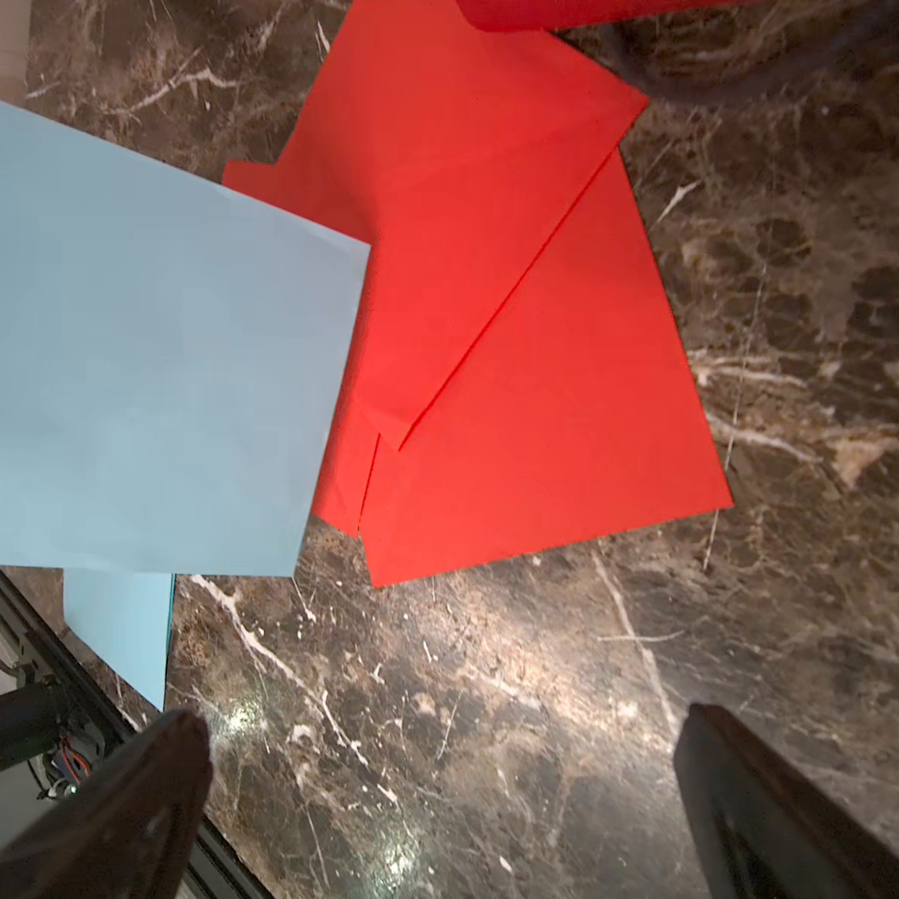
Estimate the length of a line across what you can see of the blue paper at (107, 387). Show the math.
Physical size ≈ 18.4 cm
Edges: (86, 567), (136, 153)
Size in pixels = sqrt((136 - 86)^2 + (567 - 153)^2) = 417 px
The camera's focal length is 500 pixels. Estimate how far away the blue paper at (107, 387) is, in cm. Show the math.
Depth = focal length * physical size / size in pixels = 500 * 18.4 / 417 = 22.1 cm
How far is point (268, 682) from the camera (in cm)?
34.3
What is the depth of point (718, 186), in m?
0.194
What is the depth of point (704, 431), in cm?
19.8
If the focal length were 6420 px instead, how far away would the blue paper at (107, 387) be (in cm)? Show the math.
Depth = focal length * physical size / size in pixels = 6420 * 18.4 / 417 = 283.3 cm
